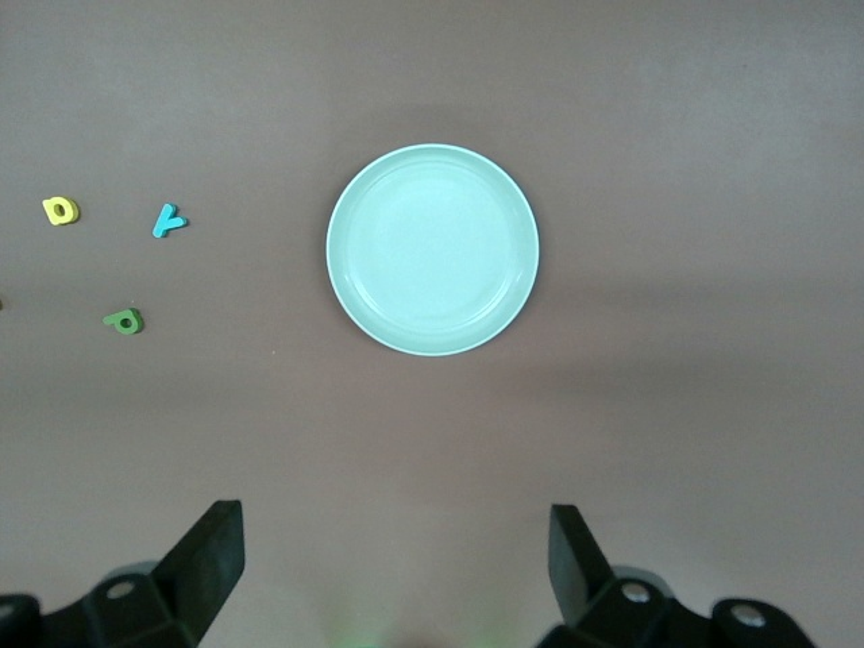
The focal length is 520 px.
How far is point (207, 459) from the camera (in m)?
0.572
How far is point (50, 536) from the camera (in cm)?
59.7
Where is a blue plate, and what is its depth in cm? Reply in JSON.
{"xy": [434, 249], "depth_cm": 50.4}
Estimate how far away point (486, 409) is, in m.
0.558
